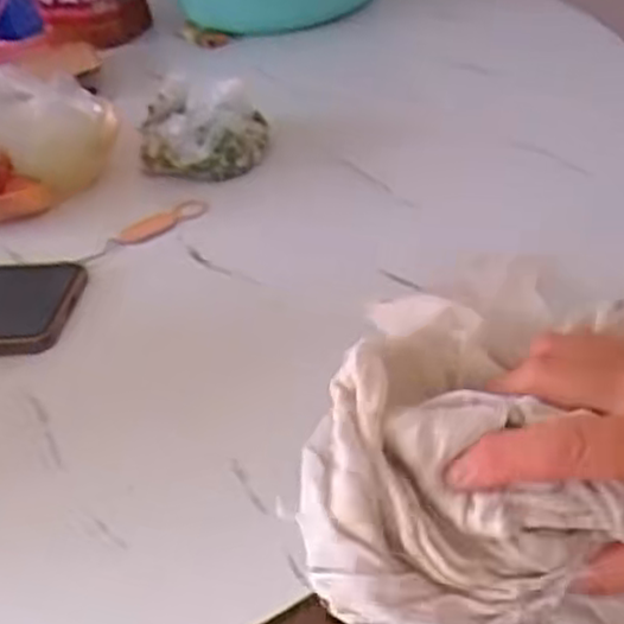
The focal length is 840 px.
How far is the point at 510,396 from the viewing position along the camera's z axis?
334 millimetres

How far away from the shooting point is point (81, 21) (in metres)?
0.919

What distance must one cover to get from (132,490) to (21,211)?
10.94 inches

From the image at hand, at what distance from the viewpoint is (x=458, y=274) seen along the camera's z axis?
485 millimetres

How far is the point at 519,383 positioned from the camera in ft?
1.112

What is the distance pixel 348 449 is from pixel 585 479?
0.089 meters

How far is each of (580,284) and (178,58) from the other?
57.7 centimetres

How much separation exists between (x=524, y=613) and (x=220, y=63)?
655 mm

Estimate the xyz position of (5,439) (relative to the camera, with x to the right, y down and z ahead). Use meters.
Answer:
(-0.152, 0.062, 0.440)

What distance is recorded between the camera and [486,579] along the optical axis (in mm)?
320

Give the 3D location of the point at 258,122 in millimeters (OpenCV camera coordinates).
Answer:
(-41, -144, 638)

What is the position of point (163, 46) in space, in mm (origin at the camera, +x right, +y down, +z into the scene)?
(-160, -284, 898)

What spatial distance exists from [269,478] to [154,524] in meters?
0.054

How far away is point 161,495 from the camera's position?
15.70 inches

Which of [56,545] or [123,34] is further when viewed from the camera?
[123,34]

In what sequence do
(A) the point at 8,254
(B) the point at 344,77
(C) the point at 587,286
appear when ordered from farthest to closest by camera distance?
(B) the point at 344,77, (A) the point at 8,254, (C) the point at 587,286

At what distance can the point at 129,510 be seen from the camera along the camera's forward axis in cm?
39.1

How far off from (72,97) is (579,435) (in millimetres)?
488

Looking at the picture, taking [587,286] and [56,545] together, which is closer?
[56,545]

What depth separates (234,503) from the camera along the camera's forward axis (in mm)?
388

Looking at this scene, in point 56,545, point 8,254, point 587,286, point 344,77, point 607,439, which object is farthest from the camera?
point 344,77

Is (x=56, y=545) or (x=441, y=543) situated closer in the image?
(x=441, y=543)

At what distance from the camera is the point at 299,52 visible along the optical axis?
32.41 inches
